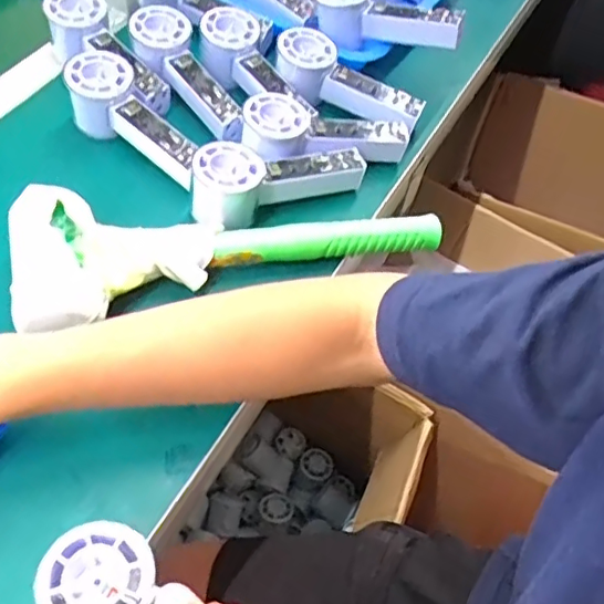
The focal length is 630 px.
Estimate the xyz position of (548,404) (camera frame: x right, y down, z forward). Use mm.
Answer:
(113, 47, 292)

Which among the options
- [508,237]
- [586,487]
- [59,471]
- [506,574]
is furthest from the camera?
[508,237]

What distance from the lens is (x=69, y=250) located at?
0.45 metres

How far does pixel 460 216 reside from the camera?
107.6 cm

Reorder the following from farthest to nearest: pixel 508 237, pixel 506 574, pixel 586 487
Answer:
pixel 508 237, pixel 506 574, pixel 586 487

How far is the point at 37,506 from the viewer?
1.307 feet

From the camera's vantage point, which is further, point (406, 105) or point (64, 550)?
point (406, 105)

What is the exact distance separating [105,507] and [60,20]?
0.45 meters

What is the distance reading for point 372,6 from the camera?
2.127 ft

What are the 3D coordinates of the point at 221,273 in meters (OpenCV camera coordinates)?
(-0.065, -0.023, 0.516)

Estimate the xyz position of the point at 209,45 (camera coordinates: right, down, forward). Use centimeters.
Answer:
(-9.0, -25.0, 61.9)

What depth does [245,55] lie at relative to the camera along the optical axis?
60.6 centimetres

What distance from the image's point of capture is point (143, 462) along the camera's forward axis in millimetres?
422

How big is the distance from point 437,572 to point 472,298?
33.3cm

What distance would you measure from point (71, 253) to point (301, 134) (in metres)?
0.22

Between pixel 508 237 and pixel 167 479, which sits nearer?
pixel 167 479

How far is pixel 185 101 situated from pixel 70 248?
232 mm

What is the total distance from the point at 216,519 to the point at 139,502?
67.3 centimetres

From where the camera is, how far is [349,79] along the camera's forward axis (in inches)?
23.68

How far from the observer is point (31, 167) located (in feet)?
1.92

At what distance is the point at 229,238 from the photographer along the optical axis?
1.591 feet

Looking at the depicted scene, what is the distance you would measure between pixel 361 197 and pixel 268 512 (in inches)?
24.87
